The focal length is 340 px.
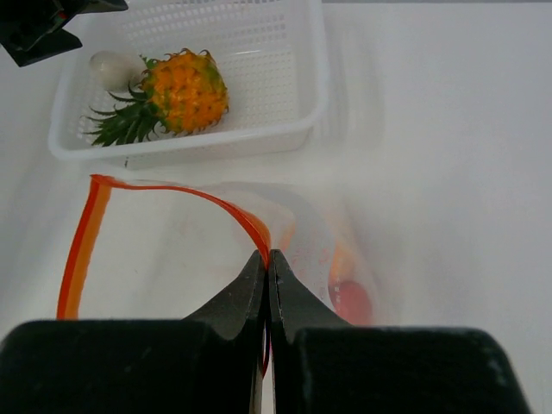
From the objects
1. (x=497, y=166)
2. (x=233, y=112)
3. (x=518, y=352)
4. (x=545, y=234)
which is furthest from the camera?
(x=233, y=112)

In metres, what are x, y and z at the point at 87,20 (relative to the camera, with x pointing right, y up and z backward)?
(-0.276, 0.278, -0.490)

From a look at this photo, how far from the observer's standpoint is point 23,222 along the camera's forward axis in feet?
1.648

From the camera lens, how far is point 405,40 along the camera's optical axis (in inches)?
19.88

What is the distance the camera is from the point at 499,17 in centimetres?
49.1

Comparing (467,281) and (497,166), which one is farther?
(497,166)

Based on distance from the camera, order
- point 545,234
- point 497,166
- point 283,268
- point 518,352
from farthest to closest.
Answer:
point 497,166 > point 545,234 > point 518,352 > point 283,268

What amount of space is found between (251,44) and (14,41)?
0.312 m

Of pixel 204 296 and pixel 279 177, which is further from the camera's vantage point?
pixel 279 177

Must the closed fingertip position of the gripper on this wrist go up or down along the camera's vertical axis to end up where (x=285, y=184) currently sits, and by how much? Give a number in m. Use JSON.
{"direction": "up", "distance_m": 0.054}

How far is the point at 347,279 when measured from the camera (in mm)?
389

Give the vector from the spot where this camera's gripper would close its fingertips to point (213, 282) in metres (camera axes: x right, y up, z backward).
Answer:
(-0.073, -0.069, -0.265)

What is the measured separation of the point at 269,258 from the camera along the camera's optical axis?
130 millimetres

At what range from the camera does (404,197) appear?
1.368 feet

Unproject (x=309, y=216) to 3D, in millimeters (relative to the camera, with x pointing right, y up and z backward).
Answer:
(42, -9, -428)

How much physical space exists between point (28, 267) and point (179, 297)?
0.239m

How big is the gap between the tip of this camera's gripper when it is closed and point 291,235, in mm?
272

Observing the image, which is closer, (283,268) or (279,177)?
(283,268)

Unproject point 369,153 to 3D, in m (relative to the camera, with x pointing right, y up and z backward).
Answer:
(0.124, 0.074, -0.446)

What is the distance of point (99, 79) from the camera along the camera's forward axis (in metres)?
0.429

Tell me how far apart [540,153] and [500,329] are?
222 mm

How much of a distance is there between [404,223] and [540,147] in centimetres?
19.4

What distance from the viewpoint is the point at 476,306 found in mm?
359

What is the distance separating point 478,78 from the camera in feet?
1.509

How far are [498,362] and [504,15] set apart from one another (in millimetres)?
631

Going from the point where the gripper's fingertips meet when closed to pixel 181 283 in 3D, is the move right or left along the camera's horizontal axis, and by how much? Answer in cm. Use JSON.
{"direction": "left", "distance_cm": 11.4}

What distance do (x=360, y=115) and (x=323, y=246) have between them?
19.6cm
